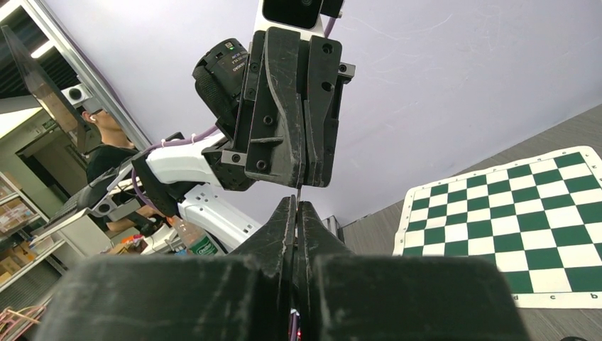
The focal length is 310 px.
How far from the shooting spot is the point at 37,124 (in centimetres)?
368.5

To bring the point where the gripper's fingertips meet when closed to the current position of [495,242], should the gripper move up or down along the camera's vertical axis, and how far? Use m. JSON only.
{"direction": "down", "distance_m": 0.094}

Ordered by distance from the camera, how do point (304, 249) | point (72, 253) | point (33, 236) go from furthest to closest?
point (72, 253)
point (33, 236)
point (304, 249)

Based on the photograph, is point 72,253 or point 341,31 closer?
point 341,31

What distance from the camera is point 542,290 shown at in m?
0.376

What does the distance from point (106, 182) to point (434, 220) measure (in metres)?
0.677

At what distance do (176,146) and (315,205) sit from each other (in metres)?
0.436

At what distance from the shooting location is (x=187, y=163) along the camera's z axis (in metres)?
0.421

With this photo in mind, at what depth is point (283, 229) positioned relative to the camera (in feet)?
0.336

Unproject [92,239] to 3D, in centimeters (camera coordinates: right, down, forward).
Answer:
(-257.2, 83.5, 372.0)

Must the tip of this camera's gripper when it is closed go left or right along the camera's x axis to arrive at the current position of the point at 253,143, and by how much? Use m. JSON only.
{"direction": "left", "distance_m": 0.029}

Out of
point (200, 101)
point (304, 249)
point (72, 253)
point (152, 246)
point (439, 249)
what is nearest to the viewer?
point (304, 249)

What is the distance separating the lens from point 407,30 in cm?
64.6

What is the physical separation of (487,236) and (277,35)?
0.471m

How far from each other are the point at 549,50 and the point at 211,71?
29.17 inches

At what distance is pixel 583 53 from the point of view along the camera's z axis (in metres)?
0.653

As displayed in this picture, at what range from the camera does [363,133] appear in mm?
731

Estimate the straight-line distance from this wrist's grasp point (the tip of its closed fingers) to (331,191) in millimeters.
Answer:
647

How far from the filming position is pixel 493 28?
2.100 feet

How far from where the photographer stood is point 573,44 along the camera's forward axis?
0.647m

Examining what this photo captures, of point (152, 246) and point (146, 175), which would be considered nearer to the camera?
point (146, 175)

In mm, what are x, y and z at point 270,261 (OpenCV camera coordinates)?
(-8, 22, 76)

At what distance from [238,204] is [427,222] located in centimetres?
46.5

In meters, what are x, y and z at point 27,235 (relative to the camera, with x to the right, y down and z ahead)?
(-3.060, 0.711, 3.376)

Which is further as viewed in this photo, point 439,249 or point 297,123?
point 439,249

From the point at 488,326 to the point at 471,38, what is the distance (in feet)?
2.519

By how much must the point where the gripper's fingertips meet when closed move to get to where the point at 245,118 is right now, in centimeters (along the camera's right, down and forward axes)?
(-3.8, -5.5, 7.2)
